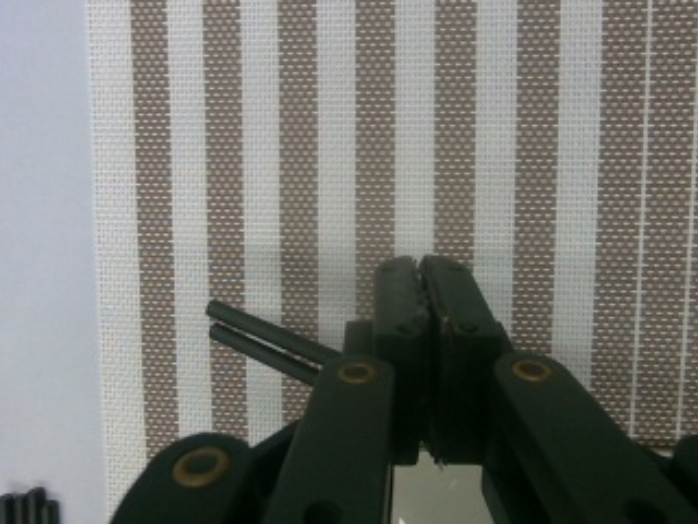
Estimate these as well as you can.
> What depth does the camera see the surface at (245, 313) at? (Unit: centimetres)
About 14.0 centimetres.
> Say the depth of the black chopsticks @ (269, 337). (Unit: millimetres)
About 134 millimetres.
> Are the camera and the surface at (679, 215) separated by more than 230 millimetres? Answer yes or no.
No.
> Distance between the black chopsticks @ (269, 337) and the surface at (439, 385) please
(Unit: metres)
About 0.068 metres.
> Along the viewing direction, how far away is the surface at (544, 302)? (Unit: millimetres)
About 132 millimetres.
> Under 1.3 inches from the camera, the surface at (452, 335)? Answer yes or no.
No.
